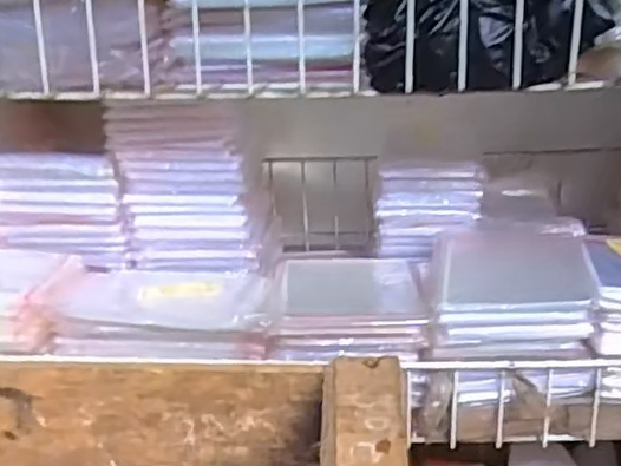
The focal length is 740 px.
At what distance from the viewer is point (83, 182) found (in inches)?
29.42

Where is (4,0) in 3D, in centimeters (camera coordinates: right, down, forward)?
(-22.0, -16.7, 54.1)

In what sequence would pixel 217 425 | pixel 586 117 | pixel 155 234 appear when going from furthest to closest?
pixel 586 117, pixel 155 234, pixel 217 425

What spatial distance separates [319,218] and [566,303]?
39.6 cm

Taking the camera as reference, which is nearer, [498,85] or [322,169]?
[498,85]

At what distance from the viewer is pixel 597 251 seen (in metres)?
0.642

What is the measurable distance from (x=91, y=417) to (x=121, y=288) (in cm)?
13.9

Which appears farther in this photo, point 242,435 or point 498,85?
point 242,435

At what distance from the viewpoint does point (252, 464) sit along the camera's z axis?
0.584m

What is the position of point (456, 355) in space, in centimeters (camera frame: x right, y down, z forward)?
(11.7, 9.9, 59.3)

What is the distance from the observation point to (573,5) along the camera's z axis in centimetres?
49.9

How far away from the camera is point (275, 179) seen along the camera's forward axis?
2.923 feet

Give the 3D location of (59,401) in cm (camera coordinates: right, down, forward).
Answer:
(-19.4, 13.1, 58.9)

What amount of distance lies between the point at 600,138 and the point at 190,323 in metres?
0.556

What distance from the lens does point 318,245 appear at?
3.014 feet

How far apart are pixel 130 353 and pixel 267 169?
312mm

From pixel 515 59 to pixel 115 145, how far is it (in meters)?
0.400

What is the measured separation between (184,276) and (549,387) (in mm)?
361

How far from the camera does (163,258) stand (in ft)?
2.519

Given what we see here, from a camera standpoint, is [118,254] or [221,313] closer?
[221,313]

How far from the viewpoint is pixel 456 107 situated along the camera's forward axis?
86.3 centimetres

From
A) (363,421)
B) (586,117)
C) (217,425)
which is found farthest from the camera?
(586,117)

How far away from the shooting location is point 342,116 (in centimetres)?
88.9
